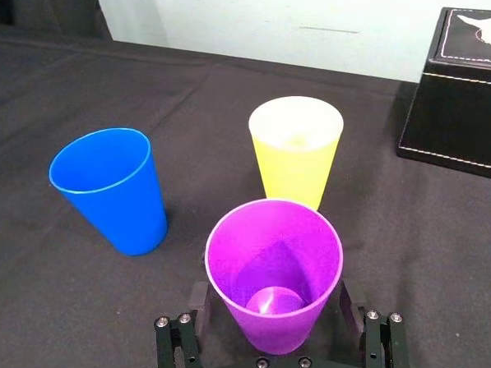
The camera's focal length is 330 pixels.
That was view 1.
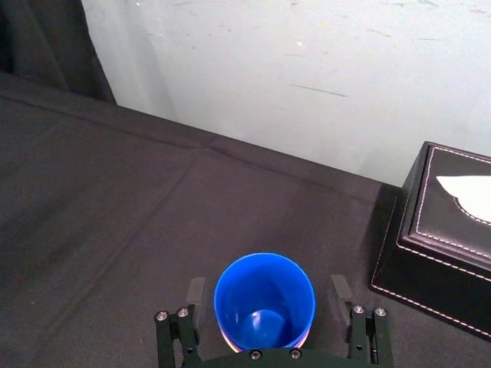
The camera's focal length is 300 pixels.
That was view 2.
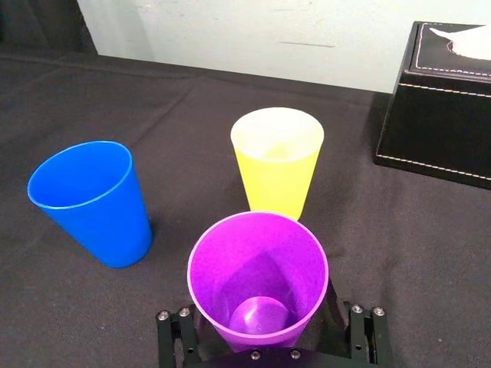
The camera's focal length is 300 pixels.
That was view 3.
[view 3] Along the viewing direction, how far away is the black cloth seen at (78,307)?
I'd say 21.3 cm.
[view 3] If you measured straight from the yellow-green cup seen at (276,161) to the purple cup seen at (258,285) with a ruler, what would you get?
approx 8.1 cm
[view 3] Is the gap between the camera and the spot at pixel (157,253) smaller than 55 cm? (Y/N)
Y.
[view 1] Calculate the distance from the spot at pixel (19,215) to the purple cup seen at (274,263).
I get 24.3 cm.
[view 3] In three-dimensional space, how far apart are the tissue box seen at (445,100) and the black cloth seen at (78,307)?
My estimate is 31.5 cm.
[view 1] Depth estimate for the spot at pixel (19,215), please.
It's roughly 29.6 cm from the lens.
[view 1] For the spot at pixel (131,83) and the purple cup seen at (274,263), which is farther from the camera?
The spot at pixel (131,83) is the more distant one.
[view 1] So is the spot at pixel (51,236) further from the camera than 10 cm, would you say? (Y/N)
Y.
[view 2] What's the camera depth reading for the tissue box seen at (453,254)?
The camera is 21.6 cm from the tissue box seen at (453,254).
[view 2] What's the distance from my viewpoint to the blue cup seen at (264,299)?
Maybe 23.4 cm.
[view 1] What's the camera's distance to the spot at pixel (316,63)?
Approximately 71.2 cm.
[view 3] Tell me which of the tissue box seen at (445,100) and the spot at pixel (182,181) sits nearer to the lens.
That would be the tissue box seen at (445,100).
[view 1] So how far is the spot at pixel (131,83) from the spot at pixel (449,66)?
They're about 38.4 cm apart.
